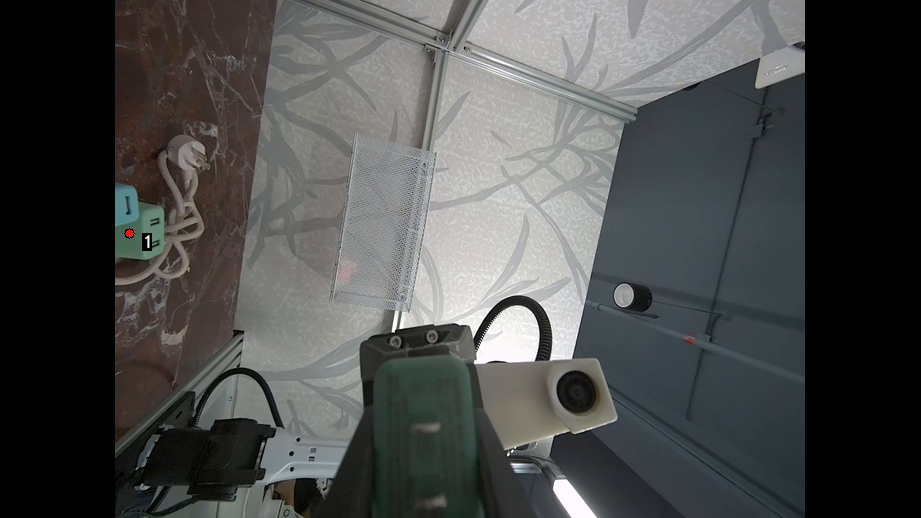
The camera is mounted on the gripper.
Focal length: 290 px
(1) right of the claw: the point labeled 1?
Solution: nope
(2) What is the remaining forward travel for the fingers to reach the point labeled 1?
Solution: roughly 6.1 inches
